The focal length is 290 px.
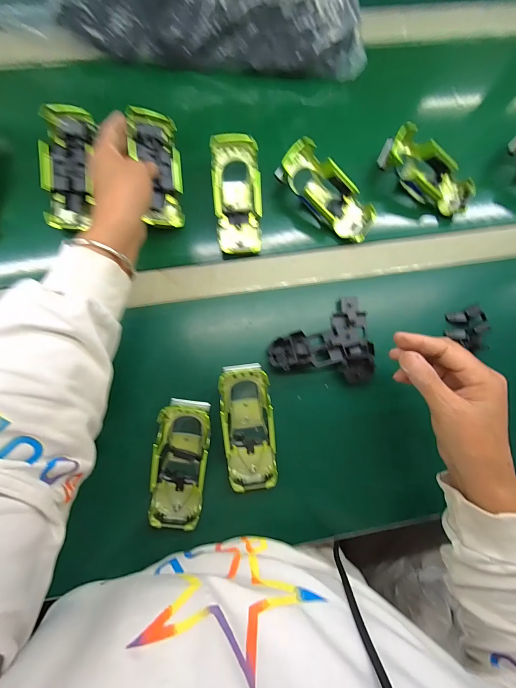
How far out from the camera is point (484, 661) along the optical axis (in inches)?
10.27

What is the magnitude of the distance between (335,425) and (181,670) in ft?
0.832

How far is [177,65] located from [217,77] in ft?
0.185

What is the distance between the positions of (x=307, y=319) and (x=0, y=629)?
35.4 centimetres

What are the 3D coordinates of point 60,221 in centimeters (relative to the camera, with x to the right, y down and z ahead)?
(-24.0, -14.9, 35.7)

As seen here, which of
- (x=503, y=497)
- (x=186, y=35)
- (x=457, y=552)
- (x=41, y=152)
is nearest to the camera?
(x=503, y=497)

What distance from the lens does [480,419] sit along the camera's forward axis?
0.771 feet

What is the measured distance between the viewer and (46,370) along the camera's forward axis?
207 mm

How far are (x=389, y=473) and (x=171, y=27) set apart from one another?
63.4 centimetres

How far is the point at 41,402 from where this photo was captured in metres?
0.206

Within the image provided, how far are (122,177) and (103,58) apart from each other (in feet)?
0.879

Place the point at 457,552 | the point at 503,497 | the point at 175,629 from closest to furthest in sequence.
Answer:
the point at 175,629
the point at 503,497
the point at 457,552

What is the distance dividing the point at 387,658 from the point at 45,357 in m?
0.304

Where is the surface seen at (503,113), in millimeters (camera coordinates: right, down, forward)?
(489, -459, 585)

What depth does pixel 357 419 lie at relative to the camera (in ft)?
1.185

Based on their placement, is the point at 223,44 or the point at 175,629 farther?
the point at 223,44

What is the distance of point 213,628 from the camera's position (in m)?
0.190

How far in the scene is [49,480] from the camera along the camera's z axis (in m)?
0.213

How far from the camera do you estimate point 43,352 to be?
20.7 centimetres

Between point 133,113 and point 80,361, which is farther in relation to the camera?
point 133,113

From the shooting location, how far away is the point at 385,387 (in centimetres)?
40.6

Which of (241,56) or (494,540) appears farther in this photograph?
(241,56)

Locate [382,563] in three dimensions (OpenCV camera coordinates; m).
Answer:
(0.292, 0.515, 0.690)
